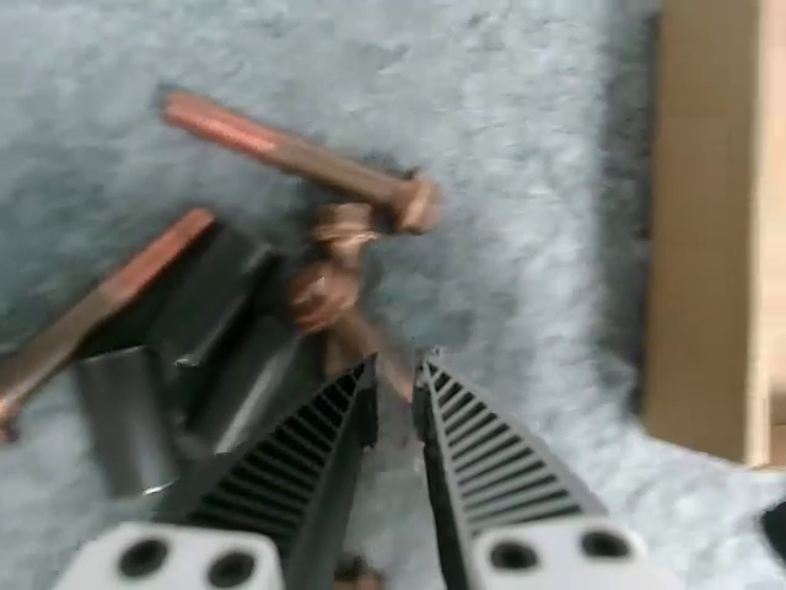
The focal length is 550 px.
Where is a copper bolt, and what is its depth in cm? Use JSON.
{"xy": [410, 199], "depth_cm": 14.7}
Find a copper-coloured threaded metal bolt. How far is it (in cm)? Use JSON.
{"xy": [326, 289], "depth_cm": 13.2}
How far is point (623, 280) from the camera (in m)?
0.187
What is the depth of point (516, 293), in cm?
17.4
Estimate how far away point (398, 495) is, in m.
0.160
